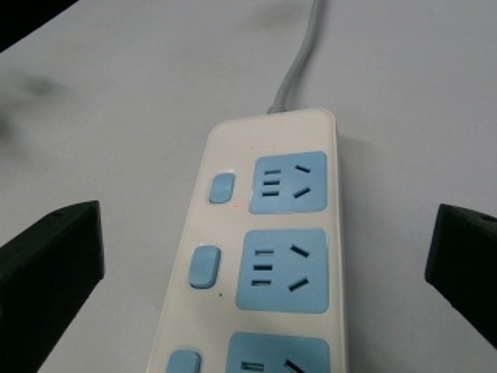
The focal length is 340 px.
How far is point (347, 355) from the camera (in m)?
0.11
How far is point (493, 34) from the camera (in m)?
0.20
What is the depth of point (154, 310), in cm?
16.9
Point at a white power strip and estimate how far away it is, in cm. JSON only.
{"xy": [253, 311], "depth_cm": 12.3}
